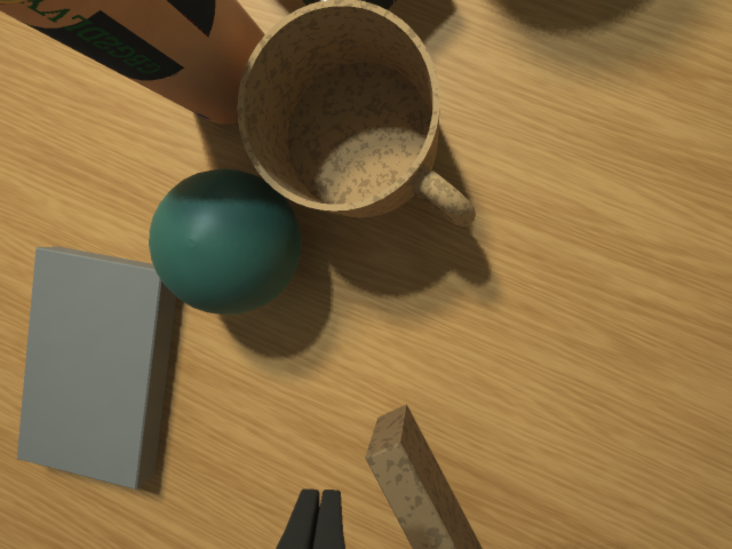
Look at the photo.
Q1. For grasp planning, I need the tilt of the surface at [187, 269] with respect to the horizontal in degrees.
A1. approx. 21 deg

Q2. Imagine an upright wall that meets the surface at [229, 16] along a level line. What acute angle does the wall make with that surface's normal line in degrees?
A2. approx. 90 deg

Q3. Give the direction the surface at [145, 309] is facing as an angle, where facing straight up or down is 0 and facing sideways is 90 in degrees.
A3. approx. 0 deg

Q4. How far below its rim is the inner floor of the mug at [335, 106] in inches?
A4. approx. 2.1 in

